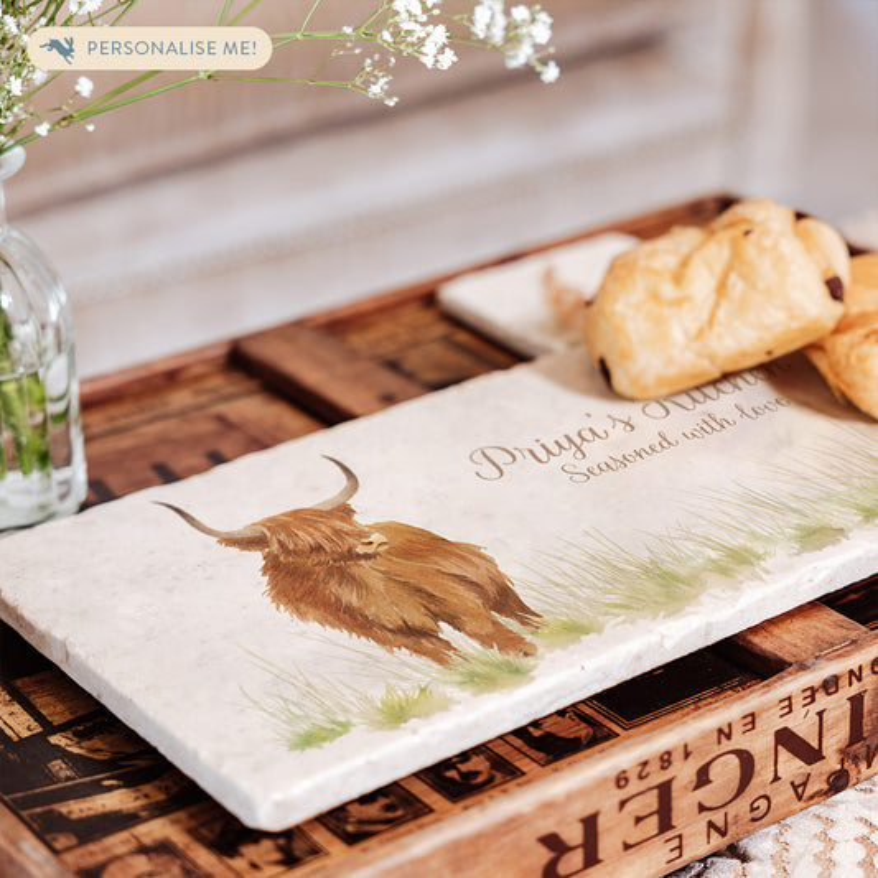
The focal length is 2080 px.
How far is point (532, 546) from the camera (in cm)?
64.8
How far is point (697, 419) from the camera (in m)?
0.714
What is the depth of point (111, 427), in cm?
78.3
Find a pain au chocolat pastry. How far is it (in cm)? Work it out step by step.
Pixel: (717, 298)
Edges: (588, 348), (845, 249)
Size in pixels = √((845 − 588)² + (348 − 249)²) = 275 px
Real size ≈ 9.5 cm
Distance = focal length × real size ÷ size in pixels = 2080 × 9.5 ÷ 275 = 71.9 cm
